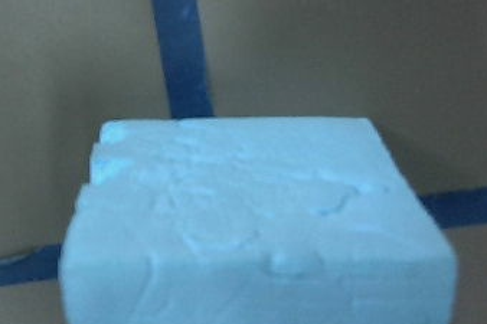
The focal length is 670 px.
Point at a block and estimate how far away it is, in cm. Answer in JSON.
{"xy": [258, 267], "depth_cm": 10.3}
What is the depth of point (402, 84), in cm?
15.0
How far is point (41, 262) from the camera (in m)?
0.165
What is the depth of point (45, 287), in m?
0.167
